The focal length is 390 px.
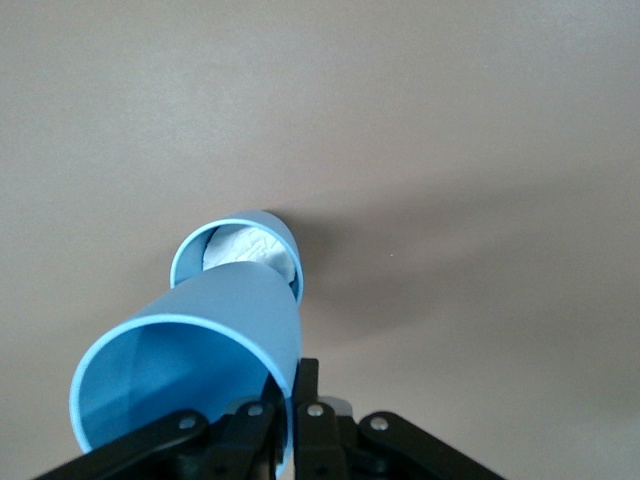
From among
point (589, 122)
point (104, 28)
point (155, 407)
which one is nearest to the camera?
point (155, 407)

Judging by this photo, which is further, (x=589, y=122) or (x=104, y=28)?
(x=589, y=122)

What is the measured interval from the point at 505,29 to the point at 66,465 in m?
0.364

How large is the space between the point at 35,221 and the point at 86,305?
3.22 inches

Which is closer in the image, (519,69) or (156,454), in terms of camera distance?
(156,454)

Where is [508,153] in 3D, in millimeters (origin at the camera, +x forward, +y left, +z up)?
(320, -155, 73)

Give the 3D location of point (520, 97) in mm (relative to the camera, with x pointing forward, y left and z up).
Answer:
(311, -160, 117)

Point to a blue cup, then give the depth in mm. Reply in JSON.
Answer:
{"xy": [195, 375], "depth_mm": 190}

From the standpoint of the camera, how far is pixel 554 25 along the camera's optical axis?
0.983 feet

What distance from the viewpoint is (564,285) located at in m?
0.349

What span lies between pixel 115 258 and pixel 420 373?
11.52 inches

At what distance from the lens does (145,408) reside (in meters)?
0.157

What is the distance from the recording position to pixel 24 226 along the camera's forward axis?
0.321 metres

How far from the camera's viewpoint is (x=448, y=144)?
1.041ft

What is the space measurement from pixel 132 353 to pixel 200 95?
0.712 ft

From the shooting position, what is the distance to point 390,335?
353mm

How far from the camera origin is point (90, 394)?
132 mm

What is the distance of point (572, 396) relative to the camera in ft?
1.230
